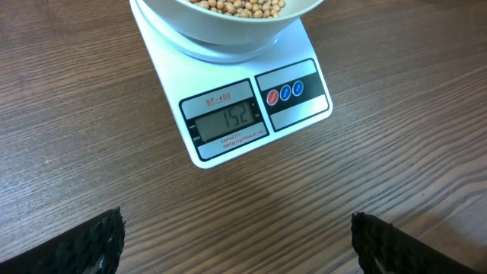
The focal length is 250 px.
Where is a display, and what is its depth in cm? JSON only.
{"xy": [233, 117], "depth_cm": 21.9}
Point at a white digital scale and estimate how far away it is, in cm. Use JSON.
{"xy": [247, 95], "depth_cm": 22.3}
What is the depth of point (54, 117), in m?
0.198
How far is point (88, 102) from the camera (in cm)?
20.6
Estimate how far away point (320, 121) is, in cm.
26.2
